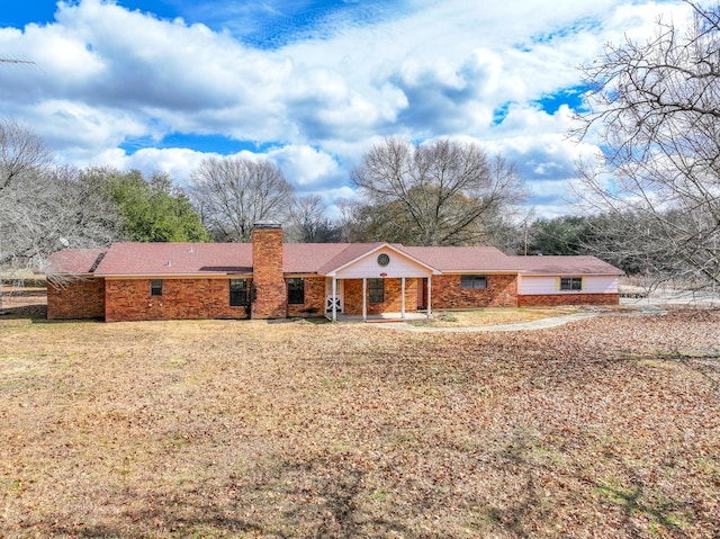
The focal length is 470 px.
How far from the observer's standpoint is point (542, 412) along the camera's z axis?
8.52 metres

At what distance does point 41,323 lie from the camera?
18.8 m

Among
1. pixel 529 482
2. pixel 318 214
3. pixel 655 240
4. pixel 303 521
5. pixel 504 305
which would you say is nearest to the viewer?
pixel 303 521

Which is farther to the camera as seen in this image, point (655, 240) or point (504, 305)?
point (504, 305)

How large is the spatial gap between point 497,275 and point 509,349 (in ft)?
35.8

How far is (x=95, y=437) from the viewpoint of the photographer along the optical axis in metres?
7.25

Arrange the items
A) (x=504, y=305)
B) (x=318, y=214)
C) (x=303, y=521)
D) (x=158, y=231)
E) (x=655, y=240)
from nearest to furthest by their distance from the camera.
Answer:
(x=303, y=521) < (x=655, y=240) < (x=504, y=305) < (x=158, y=231) < (x=318, y=214)

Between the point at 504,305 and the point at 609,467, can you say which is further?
the point at 504,305

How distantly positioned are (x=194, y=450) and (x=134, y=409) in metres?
2.45

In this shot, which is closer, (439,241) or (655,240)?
(655,240)

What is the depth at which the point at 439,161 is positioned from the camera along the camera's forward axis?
115 feet

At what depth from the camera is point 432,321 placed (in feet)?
65.9

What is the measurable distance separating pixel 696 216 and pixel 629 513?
4.71 meters

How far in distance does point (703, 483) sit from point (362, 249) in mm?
16624

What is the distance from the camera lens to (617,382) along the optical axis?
1046 cm

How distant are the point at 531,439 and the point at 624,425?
73.5 inches

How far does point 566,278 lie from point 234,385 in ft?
69.5

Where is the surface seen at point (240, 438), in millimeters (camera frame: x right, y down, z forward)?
(-1845, 2599, 7281)

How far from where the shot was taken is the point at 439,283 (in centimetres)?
2386

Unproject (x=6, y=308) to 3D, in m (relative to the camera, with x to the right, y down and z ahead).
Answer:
(-17.10, 1.90, 22.84)

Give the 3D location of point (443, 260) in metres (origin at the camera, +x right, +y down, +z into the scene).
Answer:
(4.38, -0.47, 24.69)

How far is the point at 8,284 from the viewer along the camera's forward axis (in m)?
30.5

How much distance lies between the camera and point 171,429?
7.64 m
